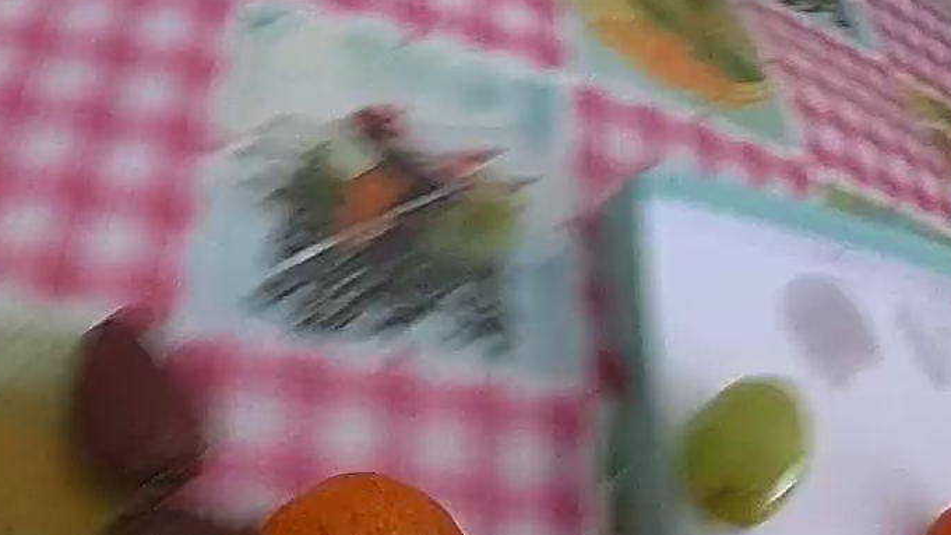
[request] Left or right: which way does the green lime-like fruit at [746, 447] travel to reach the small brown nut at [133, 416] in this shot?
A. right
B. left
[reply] B.
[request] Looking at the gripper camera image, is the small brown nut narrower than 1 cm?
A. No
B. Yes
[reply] A.
